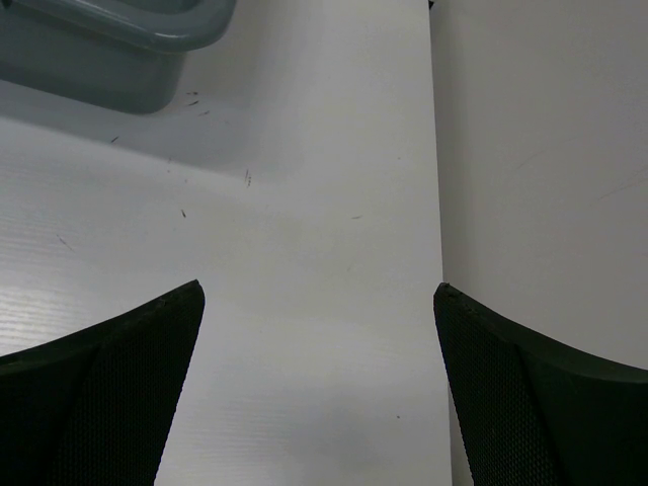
The distance from the gripper fingertips to the plastic bin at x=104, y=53 is what?
=> 23.8 cm
